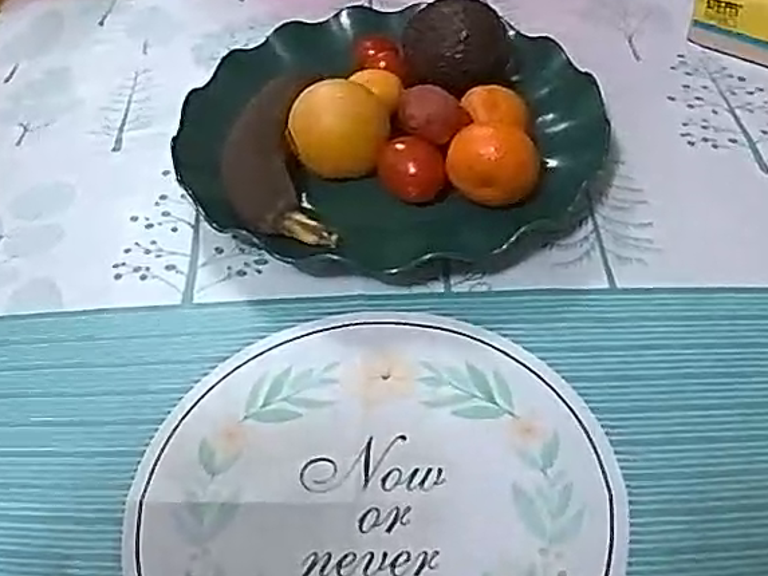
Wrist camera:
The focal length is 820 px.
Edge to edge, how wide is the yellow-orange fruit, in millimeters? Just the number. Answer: 51
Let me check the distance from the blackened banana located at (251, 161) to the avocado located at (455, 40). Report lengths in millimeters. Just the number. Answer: 136
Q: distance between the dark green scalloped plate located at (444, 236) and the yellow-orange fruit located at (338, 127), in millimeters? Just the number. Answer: 77
